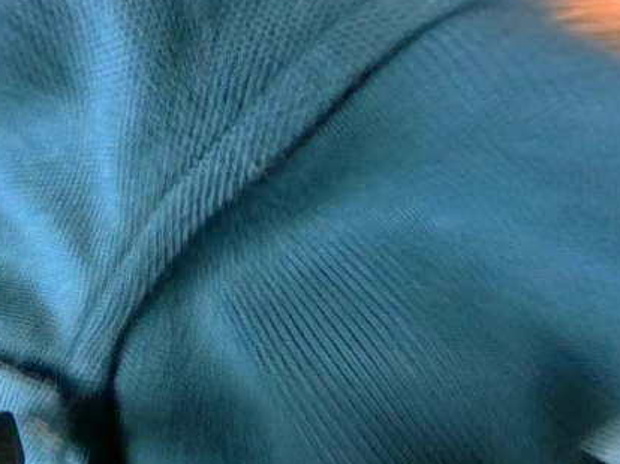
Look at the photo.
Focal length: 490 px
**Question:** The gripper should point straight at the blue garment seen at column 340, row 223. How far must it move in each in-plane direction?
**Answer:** 14 mm right and 40 mm up.

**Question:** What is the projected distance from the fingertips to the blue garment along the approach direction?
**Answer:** 14 mm.

